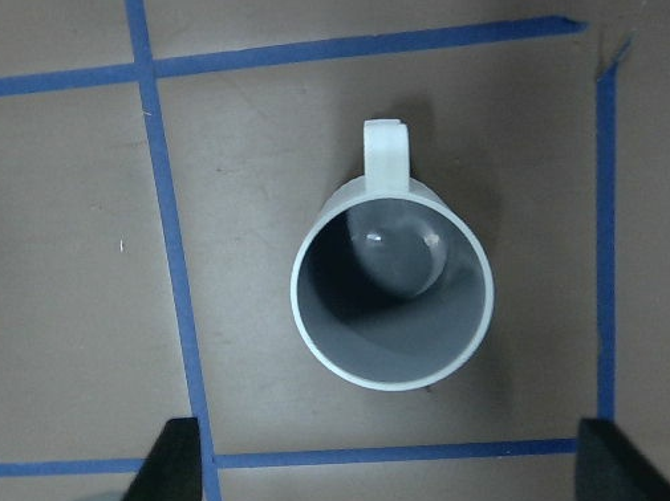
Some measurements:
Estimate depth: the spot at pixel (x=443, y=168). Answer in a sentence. The picture puts the spot at pixel (x=443, y=168) at a depth of 11.9 in.
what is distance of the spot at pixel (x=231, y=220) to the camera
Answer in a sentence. The camera is separated from the spot at pixel (x=231, y=220) by 12.4 in.
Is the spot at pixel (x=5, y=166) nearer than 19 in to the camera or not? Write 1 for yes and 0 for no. 1
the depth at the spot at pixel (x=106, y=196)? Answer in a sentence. The estimated depth of the spot at pixel (x=106, y=196) from the camera is 12.3 in.
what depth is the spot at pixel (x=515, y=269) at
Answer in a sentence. Seen from the camera, the spot at pixel (x=515, y=269) lies at a depth of 12.5 in.
